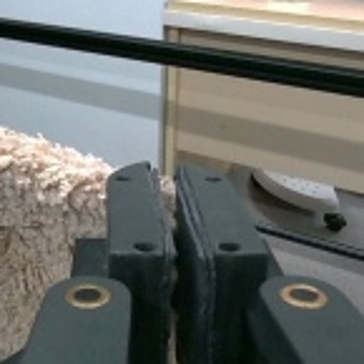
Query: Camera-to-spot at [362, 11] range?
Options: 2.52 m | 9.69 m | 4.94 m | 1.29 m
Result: 1.29 m
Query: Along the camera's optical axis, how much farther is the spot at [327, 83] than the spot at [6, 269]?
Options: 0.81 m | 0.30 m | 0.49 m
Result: 0.81 m
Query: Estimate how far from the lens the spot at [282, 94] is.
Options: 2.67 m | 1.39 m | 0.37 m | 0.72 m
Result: 1.39 m
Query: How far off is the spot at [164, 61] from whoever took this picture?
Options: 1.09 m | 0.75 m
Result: 1.09 m
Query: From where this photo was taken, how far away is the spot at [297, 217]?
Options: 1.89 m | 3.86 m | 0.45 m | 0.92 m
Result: 1.89 m
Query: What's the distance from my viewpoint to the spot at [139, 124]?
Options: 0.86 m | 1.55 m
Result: 1.55 m
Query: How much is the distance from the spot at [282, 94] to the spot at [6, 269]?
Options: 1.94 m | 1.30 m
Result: 1.30 m
